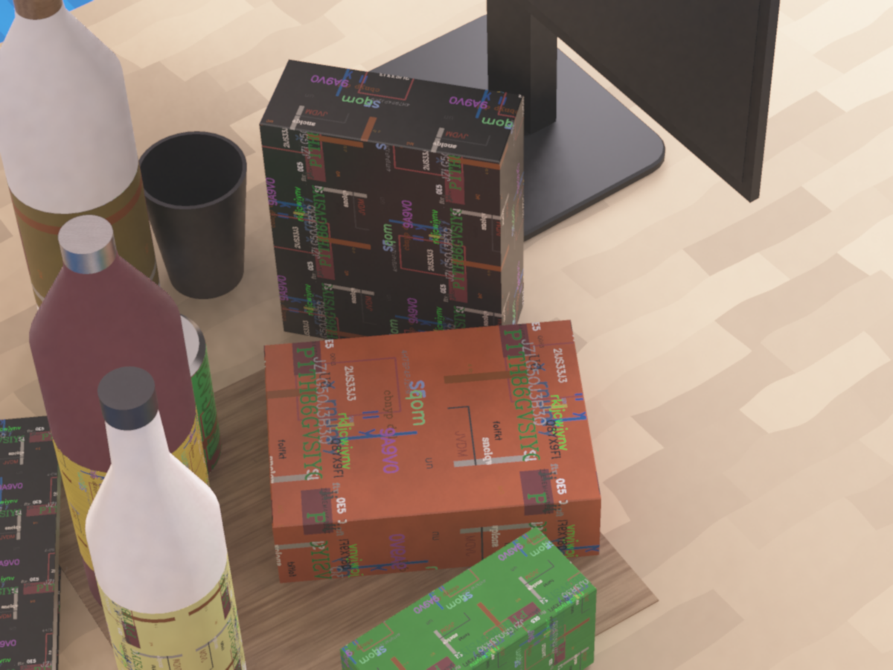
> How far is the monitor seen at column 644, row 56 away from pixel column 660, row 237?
0.2 m
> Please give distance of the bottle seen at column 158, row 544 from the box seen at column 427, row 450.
Roughly 0.3 m in a straight line.
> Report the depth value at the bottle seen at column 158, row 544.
Somewhere near 1.2 m.
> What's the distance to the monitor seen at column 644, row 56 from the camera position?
Roughly 1.5 m from the viewpoint.
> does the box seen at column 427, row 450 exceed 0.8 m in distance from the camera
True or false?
True.
